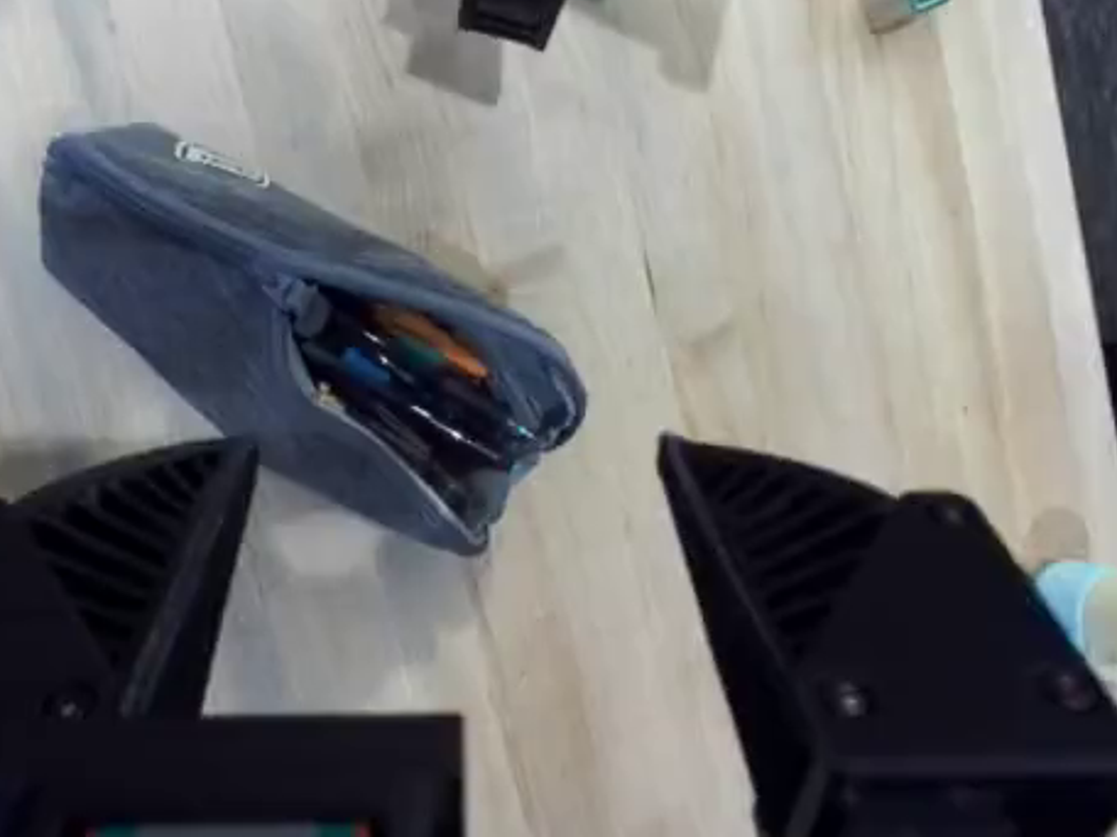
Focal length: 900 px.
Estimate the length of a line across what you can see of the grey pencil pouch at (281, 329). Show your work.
Actual size ≈ 22.6 cm
Edge pixels: (40, 203), (535, 461)
Size in pixels = √((535 − 40)² + (461 − 203)²) = 558 px
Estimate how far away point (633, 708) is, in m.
0.462
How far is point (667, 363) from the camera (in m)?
0.468
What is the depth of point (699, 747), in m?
0.476
